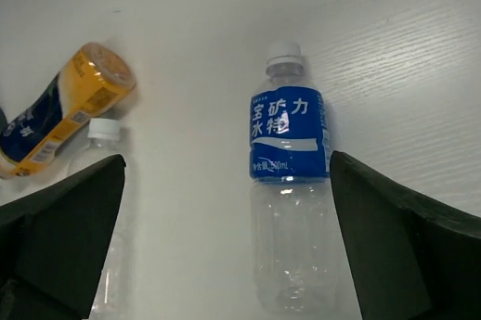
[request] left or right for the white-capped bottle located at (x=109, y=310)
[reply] For the white-capped bottle located at (x=109, y=310), it's left.
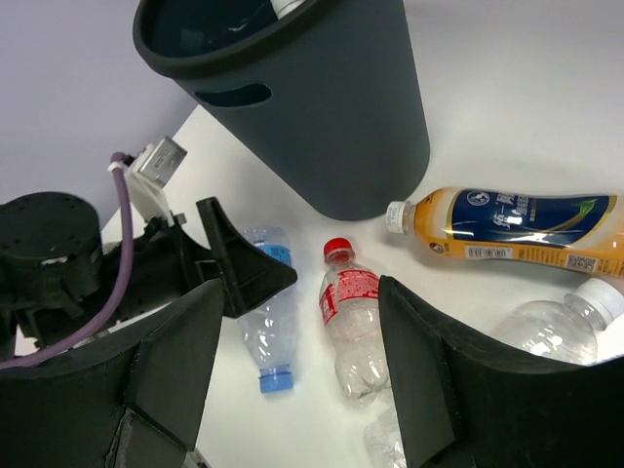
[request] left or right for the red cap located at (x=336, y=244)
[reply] For the red cap located at (x=336, y=244), it's right.
